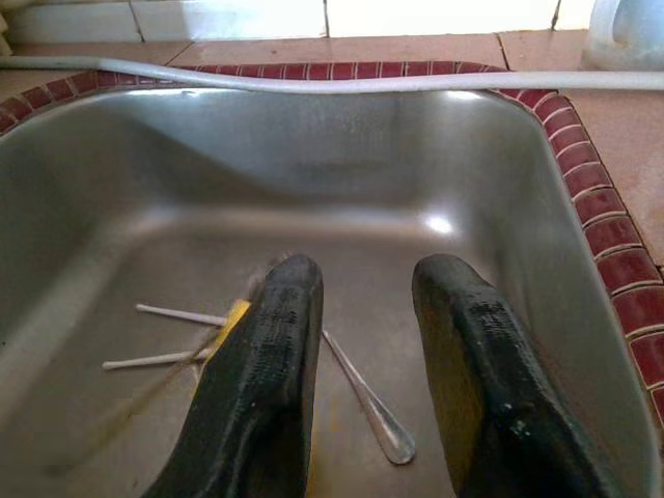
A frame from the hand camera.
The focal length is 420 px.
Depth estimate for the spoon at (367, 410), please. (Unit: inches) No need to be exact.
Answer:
11 in.
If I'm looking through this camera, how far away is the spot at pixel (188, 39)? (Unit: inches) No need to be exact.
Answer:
15 in.
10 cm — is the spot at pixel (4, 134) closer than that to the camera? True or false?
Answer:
False.
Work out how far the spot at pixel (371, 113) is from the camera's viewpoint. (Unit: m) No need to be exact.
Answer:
0.31 m.
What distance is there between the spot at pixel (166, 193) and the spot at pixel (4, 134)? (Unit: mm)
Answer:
127 mm.
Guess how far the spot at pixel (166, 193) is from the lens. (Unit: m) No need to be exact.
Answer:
0.40 m.
